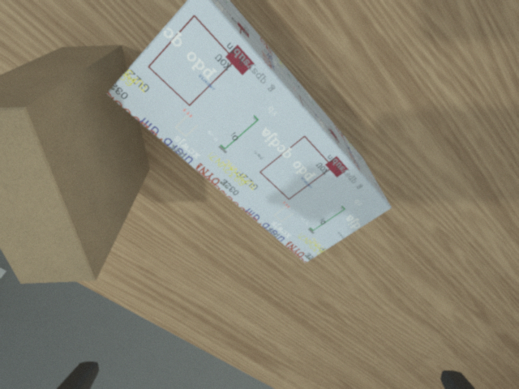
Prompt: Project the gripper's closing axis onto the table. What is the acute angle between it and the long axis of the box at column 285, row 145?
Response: 48°

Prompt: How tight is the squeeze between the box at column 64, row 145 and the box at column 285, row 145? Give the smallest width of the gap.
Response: 10 mm

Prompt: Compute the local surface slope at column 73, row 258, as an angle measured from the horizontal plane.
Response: 0°

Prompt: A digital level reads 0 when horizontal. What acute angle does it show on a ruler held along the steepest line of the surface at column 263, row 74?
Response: 0°

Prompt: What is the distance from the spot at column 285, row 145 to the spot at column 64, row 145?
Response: 113 mm

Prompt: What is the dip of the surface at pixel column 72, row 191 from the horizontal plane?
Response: 90°

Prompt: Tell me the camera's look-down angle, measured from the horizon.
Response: 57°

